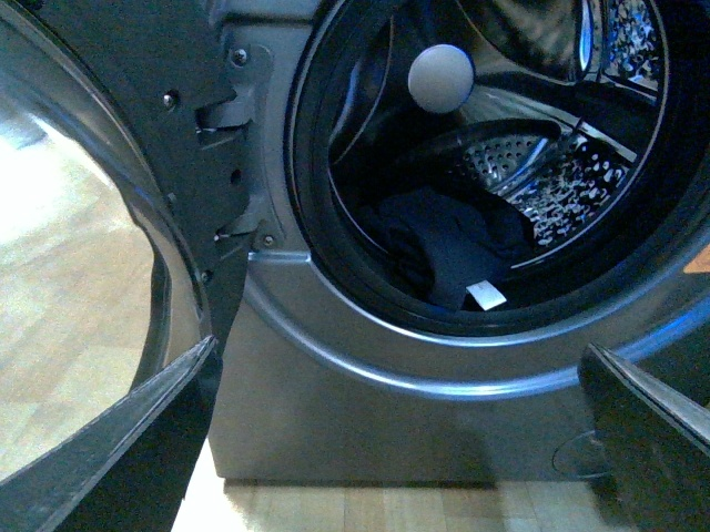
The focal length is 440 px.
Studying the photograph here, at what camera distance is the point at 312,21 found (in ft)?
0.900

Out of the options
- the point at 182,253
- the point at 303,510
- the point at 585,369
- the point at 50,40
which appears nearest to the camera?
the point at 585,369

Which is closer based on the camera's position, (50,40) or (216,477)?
(50,40)

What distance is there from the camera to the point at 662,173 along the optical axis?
1.255 ft

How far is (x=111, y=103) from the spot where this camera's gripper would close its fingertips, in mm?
168

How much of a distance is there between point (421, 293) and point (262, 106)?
239 mm

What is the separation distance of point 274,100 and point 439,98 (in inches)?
18.96

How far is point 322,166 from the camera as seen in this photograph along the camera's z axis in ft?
1.104

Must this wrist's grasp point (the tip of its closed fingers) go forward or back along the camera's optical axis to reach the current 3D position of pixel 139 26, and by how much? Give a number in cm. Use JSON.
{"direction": "forward", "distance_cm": 9.2}

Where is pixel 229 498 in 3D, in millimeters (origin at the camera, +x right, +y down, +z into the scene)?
(-159, 286, 556)

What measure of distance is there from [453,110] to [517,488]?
1.907 ft

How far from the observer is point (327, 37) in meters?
0.280

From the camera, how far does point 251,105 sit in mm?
294

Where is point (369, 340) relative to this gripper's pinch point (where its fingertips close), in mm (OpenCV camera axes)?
(5, 48, 327)

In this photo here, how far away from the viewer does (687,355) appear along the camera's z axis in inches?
17.35

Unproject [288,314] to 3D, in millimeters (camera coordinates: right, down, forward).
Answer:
(-60, 38, 402)

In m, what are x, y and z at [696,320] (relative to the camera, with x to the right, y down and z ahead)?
(0.322, 0.046, 0.413)

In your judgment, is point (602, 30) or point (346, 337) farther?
point (602, 30)

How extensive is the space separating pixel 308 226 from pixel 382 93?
1.422 feet

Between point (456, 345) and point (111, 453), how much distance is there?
402 millimetres

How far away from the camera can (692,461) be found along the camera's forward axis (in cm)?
7.0

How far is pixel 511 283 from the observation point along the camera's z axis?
47.4 centimetres

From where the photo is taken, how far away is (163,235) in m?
0.223

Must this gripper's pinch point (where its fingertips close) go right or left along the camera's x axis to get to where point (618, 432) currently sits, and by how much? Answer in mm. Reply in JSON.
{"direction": "right", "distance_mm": 41}

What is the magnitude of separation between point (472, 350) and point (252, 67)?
0.323 m

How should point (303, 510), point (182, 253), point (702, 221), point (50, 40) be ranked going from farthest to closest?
1. point (303, 510)
2. point (702, 221)
3. point (182, 253)
4. point (50, 40)

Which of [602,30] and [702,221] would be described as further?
[602,30]
